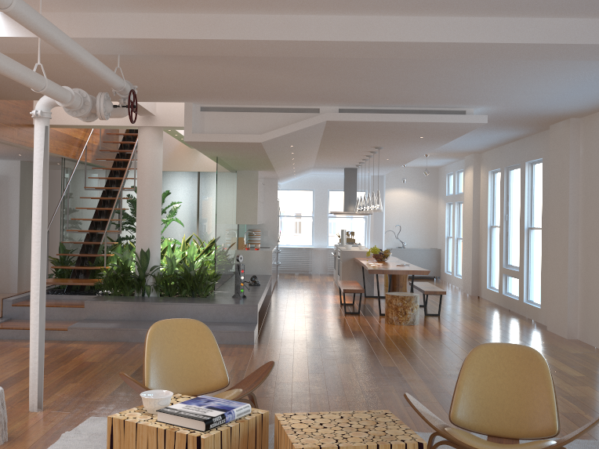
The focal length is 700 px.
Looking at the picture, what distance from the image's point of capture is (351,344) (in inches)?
312

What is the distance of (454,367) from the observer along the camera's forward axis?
6.79 m

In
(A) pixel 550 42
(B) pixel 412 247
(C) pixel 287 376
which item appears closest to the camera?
(A) pixel 550 42

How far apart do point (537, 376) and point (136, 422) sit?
2.14 metres

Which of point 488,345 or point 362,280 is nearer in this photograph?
point 488,345

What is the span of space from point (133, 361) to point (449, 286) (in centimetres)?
969

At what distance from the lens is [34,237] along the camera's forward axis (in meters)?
4.94

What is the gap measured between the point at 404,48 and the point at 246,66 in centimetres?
156

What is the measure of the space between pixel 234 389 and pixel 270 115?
14.0 feet

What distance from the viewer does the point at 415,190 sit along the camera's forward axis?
1721cm

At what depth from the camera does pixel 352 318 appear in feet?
32.7

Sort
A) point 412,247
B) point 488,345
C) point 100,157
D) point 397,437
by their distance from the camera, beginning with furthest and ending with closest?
point 412,247 → point 100,157 → point 488,345 → point 397,437

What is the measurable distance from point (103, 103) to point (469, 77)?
3201mm

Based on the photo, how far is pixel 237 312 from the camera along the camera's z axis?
8354 millimetres

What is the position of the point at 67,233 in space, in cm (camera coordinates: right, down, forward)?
(-361, 15, 1076)

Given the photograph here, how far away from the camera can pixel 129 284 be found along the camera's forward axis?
888 cm

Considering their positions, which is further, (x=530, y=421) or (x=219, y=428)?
(x=530, y=421)

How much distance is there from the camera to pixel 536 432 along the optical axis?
12.0 ft

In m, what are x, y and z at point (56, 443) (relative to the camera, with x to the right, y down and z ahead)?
(-1.50, 1.35, 4.28)

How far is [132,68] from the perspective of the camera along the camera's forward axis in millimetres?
6034

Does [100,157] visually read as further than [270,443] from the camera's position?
Yes

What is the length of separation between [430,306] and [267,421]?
8.57 metres

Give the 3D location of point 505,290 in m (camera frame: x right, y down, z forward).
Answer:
(3.44, 1.10, 11.74)
